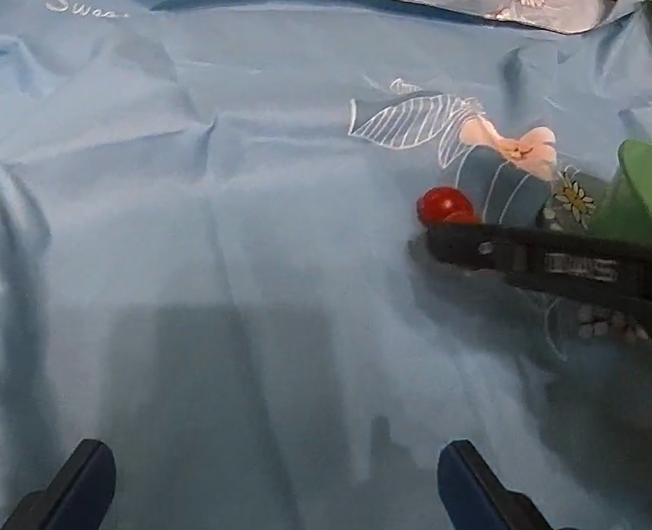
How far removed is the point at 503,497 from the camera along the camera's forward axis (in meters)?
0.082

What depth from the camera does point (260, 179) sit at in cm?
24.0

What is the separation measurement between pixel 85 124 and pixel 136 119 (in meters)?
0.027

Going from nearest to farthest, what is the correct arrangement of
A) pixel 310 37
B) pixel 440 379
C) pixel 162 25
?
pixel 440 379 < pixel 162 25 < pixel 310 37

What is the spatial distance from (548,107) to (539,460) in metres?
0.406

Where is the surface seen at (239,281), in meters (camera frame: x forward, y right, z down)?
(0.201, -0.038, 0.007)

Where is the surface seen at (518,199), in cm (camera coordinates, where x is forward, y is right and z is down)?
(25.5, 11.4, -4.1)

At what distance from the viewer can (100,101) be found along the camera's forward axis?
0.728ft

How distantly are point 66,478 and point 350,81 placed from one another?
336 millimetres

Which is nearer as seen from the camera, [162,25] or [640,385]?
[640,385]

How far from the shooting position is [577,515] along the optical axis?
0.521 feet

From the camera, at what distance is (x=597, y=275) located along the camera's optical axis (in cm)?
11.3

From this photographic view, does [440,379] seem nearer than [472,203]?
Yes

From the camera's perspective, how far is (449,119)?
292mm

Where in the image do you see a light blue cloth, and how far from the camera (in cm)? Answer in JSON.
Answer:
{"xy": [205, 148], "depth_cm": 22.4}

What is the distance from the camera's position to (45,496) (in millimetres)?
72

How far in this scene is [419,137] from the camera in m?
0.286

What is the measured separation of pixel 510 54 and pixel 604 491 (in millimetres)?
486
